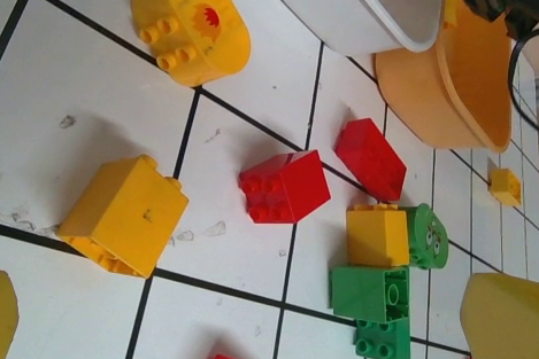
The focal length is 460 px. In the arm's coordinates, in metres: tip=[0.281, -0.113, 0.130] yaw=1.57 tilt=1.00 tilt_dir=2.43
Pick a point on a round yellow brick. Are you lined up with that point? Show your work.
Round yellow brick: at (191, 22)
Going straight down, the gripper lands at: (19, 266)
Error right in the image: about 0.056 m
Error up in the image: about 0.111 m
Image right, in the arm's axes = (cos(yaw), sin(yaw)) = (cos(1.57), sin(1.57)) = (0.001, 1.000)
Image up, in the arm's axes = (-sin(yaw), cos(yaw)) = (-1.000, 0.001)
Move = error right * image right + error up * image up = 0.056 * (0.001, 1.000) + 0.111 * (-1.000, 0.001) = (-0.111, 0.056) m
Goal = tip + move = (0.281, -0.113) + (-0.111, 0.056) = (0.170, -0.057) m
Length of the move = sqrt((-0.111)^2 + 0.056^2) = 0.124 m
Lined up (within 0.02 m)? 0.124 >= 0.02, so no
